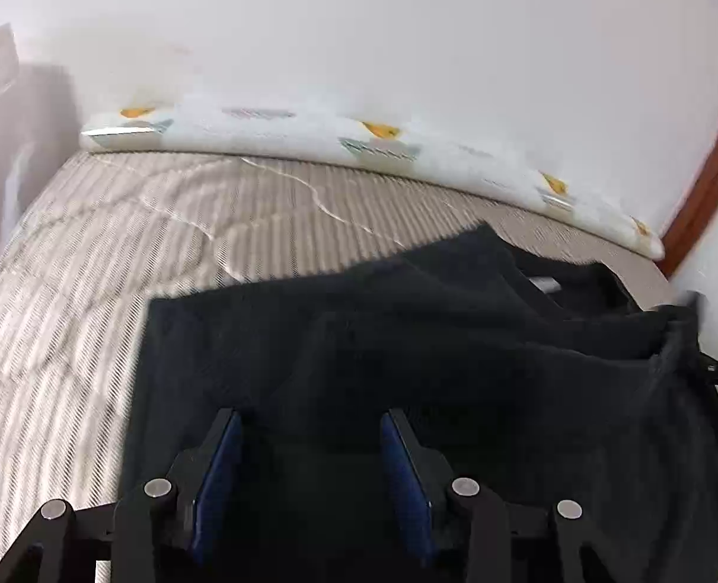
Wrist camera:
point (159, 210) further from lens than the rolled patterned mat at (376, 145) No.
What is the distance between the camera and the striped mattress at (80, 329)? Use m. 0.163 m.
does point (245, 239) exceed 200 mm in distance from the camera Yes.
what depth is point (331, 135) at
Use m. 0.341 m.
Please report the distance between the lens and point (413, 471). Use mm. 86 mm.
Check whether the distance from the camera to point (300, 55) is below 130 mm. No.
